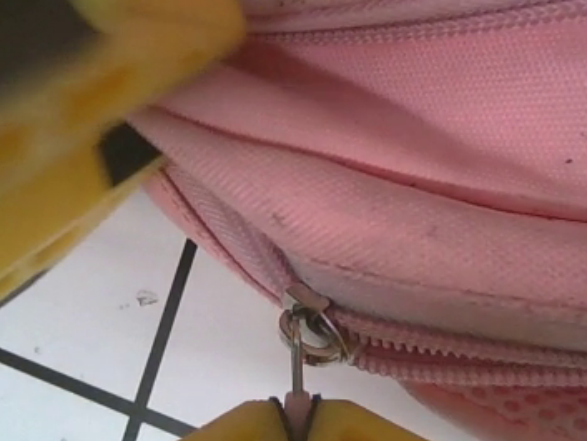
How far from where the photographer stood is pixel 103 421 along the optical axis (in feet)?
0.601

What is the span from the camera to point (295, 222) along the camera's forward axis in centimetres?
11.4

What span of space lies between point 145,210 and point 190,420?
0.059 m

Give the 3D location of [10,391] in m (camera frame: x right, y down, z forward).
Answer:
(-0.082, 0.050, 0.191)

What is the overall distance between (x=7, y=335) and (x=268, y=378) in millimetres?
81

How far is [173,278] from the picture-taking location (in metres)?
0.184

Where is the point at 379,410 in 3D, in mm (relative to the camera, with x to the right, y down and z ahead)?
(22, 47, 166)

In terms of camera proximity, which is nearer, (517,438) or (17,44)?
(17,44)

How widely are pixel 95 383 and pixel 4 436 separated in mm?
33

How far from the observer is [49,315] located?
0.629 ft

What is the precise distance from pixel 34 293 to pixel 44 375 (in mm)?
24

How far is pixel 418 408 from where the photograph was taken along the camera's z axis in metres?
0.162

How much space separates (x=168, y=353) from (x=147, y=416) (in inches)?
0.71

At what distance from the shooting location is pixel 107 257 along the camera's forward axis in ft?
0.624

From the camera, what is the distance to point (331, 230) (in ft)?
0.369

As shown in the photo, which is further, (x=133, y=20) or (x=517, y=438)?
(x=517, y=438)

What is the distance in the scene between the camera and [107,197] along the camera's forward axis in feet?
0.358

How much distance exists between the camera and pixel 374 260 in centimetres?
11.2

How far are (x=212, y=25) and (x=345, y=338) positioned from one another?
7.7 cm

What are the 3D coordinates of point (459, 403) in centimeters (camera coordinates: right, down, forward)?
(3.6, 3.9, 14.2)
